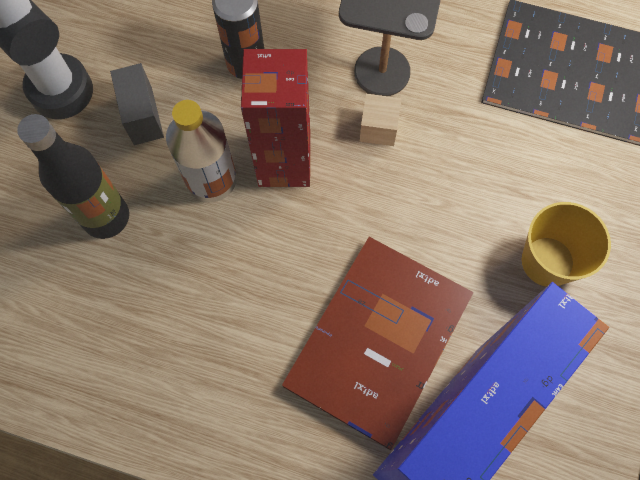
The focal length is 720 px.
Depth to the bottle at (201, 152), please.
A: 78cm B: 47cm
A: 78cm
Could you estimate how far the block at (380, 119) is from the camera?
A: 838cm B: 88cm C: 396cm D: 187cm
B: 88cm
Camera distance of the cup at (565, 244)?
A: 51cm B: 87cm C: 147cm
B: 87cm
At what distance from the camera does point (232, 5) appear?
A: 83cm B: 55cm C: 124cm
A: 83cm
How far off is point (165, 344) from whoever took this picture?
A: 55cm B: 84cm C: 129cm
B: 84cm
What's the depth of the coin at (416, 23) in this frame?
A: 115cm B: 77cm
B: 77cm
